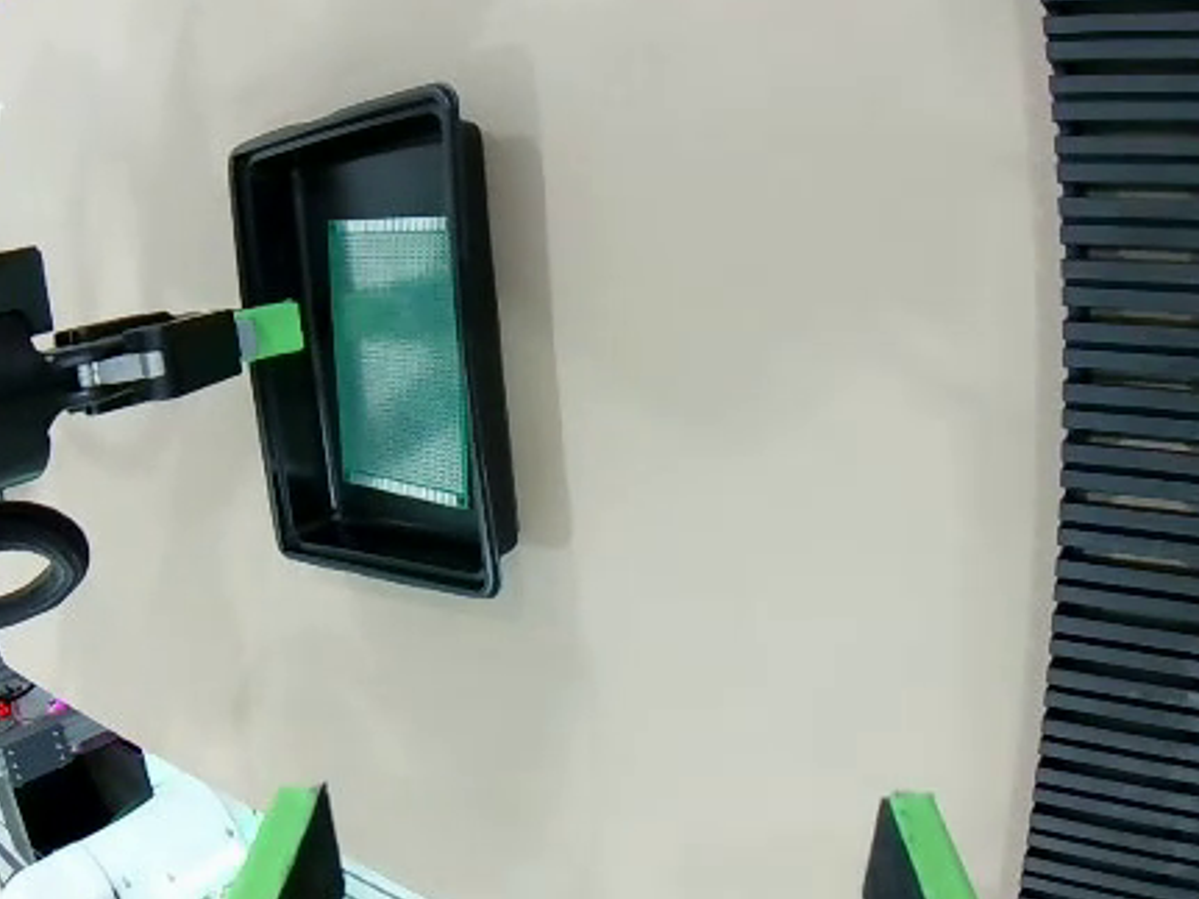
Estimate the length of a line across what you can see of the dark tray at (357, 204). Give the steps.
Actual size ≈ 19.2 cm
Opposite edges: (351, 109), (395, 580)
Size in the image = √((395 − 351)² + (580 − 109)²) = 473 px
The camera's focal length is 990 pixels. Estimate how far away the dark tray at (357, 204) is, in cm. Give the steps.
Depth = focal length × actual size / size in the image = 990 × 19.2 / 473 = 40.2 cm
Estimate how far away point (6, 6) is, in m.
0.579
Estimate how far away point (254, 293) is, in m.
0.418
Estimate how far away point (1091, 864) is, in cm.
26.0
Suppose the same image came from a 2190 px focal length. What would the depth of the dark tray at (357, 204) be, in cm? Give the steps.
Depth = focal length × actual size / size in the image = 2190 × 19.2 / 473 = 88.9 cm
